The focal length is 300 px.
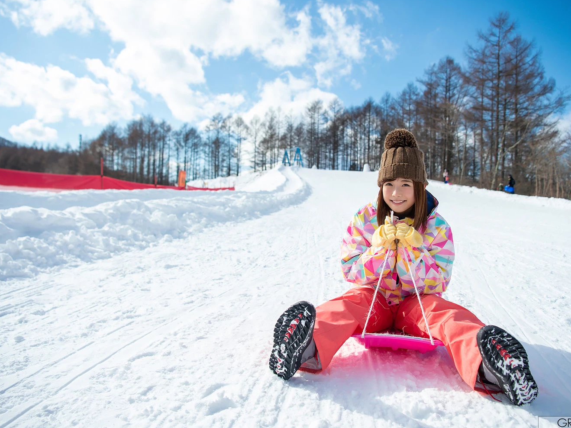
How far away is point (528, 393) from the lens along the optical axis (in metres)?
1.20

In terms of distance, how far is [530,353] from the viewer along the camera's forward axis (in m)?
1.72

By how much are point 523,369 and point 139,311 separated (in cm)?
234

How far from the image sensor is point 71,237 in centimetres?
374

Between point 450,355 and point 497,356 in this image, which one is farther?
point 450,355

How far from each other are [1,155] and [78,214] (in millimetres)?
51804

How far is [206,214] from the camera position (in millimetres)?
6283

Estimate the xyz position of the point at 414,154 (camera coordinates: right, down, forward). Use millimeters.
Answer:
(883, -403, 1990)

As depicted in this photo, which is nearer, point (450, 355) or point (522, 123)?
point (450, 355)

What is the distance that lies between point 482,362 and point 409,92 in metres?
34.9

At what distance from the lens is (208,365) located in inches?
62.5

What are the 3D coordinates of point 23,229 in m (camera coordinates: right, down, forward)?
(-3.15, 0.18, 3.66)

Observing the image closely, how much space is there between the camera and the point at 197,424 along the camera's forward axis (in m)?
1.18

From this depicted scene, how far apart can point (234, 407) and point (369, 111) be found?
44.1 meters

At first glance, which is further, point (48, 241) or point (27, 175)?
point (27, 175)

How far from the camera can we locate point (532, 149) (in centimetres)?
1745

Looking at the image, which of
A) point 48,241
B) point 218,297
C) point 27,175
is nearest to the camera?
point 218,297

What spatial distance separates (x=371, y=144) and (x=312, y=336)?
1661 inches

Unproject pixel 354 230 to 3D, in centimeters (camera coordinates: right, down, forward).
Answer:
(50, 11, 208)

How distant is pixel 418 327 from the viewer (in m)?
1.71

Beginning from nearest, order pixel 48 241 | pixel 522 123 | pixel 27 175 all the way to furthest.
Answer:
pixel 48 241 → pixel 27 175 → pixel 522 123

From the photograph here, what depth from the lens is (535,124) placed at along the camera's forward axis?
1697 centimetres

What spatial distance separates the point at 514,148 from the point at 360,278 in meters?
22.1
